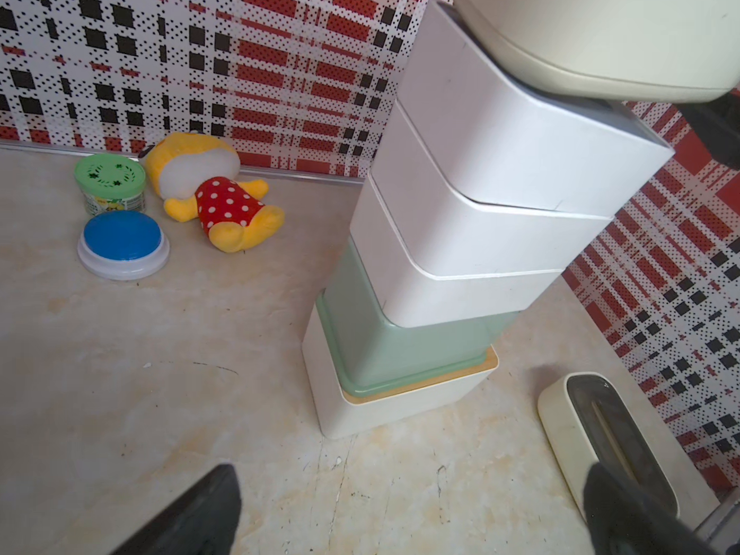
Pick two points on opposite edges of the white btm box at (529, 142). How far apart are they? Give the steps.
True size ~ 18.8 cm
Opposite edges: (405, 72), (628, 198)
Size in the image = sqrt((628 - 405)**2 + (198 - 72)**2) = 256 px
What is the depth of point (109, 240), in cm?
41.0
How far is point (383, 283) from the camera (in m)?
0.287
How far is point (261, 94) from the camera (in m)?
0.586
